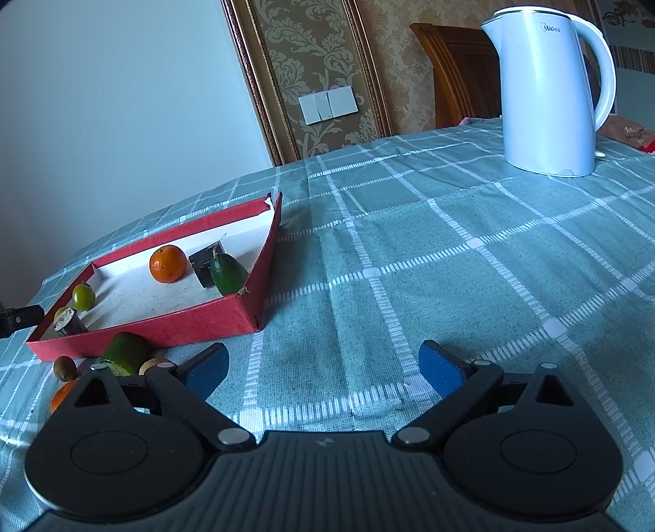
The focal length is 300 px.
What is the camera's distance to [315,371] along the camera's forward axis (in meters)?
0.166

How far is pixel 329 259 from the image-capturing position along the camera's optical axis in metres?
0.261

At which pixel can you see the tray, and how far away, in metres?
[163,323], 0.195 metres

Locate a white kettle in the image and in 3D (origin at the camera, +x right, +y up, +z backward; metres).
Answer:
(548, 90), at (0.276, 0.224, -0.249)

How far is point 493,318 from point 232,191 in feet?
1.704

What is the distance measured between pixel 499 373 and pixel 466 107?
1.077m

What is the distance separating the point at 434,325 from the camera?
0.170m

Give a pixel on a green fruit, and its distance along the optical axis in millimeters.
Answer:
(125, 352), 185 millimeters

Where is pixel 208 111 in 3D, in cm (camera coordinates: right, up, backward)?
(-34.1, 47.3, -76.8)

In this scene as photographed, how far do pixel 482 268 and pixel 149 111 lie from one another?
92.7 cm

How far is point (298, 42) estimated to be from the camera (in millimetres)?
694

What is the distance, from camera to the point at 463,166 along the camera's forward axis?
37.8 centimetres

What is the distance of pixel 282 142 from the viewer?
809 millimetres

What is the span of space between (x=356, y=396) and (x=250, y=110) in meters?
0.889

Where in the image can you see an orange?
[61, 395]

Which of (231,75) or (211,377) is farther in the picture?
(231,75)

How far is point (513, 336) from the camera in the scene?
0.145m

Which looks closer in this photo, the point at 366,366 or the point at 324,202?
the point at 366,366

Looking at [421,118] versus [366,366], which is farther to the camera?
[421,118]

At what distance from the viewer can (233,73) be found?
73.7 centimetres

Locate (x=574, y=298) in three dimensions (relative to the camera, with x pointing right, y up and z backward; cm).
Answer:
(16.1, -1.7, -14.8)
